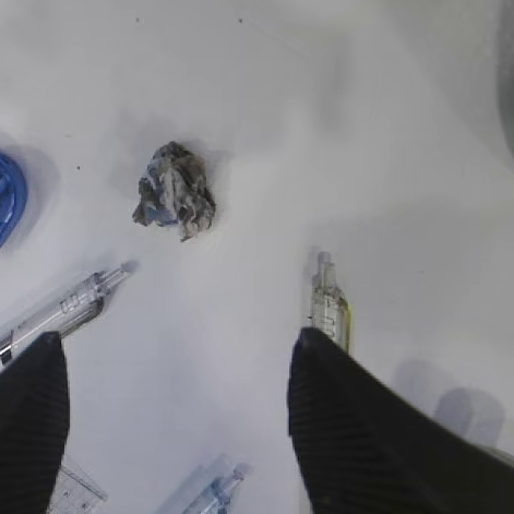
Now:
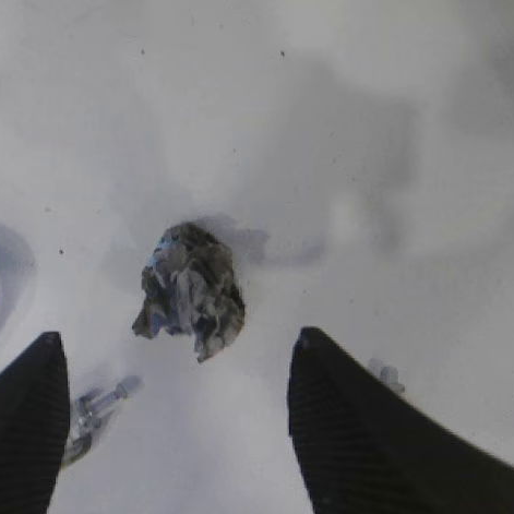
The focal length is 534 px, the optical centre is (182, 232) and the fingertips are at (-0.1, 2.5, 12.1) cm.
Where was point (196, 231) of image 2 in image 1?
[178, 147]
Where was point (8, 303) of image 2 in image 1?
[40, 206]
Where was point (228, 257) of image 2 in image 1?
[201, 164]
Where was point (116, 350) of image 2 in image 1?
[120, 239]
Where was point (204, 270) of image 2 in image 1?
[183, 173]
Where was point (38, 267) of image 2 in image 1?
[62, 179]
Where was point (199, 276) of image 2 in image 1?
[179, 176]
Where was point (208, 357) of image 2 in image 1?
[188, 238]
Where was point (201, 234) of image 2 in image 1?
[181, 149]
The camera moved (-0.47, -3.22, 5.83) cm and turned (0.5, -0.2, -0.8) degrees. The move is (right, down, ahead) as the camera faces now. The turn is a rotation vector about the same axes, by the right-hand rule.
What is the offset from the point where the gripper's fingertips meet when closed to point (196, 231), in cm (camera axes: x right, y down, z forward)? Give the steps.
Same point in image 1: (178, 147)
Lens distortion: small
Without the rotation = (178, 147) rotated by (-0.5, 0.2, 0.8) degrees = (181, 152)
Shift in y = 152 - 231 = -79 px
Pixels from centre = 152 - 232 = -80 px
Depth = (focal length * move down - pixels from centre * move ahead) / shift = (534 * (-3.22) - (-80) * 5.83) / (-79) = (-1719.48 - (-466.4)) / (-79) = -1253.08 / (-79) = 15.9 cm
Right of the camera = (x - centre x) * depth / focal length = (196 - 182) * 15.9 / 534 = 0.4 cm
Down from the camera = (y - centre y) * depth / focal length = (231 - 232) * 15.9 / 534 = 0.0 cm
Offset = (right, down, depth) - fingertips = (0.4, 0.0, 15.9) - (-0.1, 2.5, 12.1) = (0.5, -2.5, 3.8) cm
Between the fingers? no
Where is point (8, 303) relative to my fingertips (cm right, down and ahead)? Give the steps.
Same point in image 1: (40, 206)
Lens distortion: small
Without the rotation = (40, 206) rotated by (-0.5, 0.2, 0.8) degrees = (42, 209)
Shift in y = 209 - 303 = -94 px
Pixels from centre = 209 - 232 = -23 px
Depth = (focal length * move down - pixels from centre * move ahead) / shift = (534 * (-3.22) - (-23) * 5.83) / (-94) = (-1719.48 - (-134.09)) / (-94) = -1585.39 / (-94) = 16.9 cm
Right of the camera = (x - centre x) * depth / focal length = (8 - 182) * 16.9 / 534 = -5.5 cm
Down from the camera = (y - centre y) * depth / focal length = (303 - 232) * 16.9 / 534 = 2.2 cm
Offset = (right, down, depth) - fingertips = (-5.5, 2.2, 16.9) - (-0.1, 2.5, 12.1) = (-5.4, -0.3, 4.8) cm
Between the fingers? no
